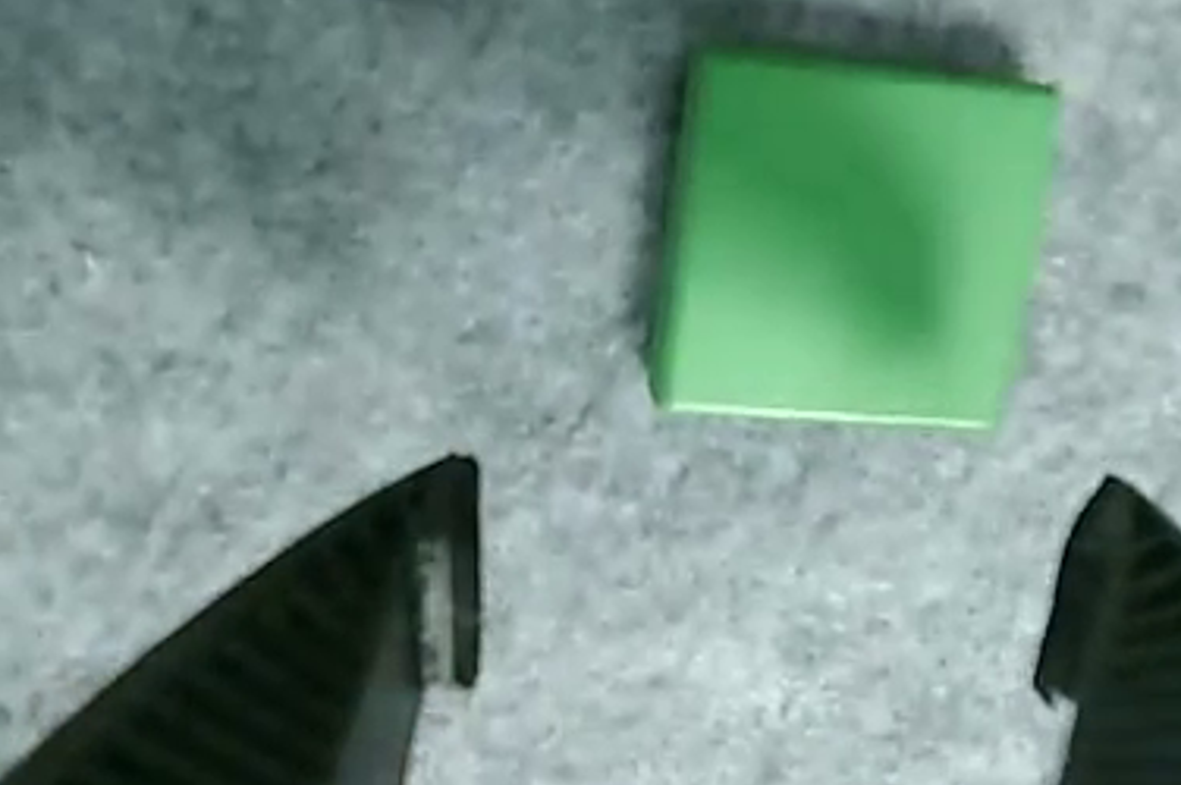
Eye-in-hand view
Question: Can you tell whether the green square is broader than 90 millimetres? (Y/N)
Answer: N

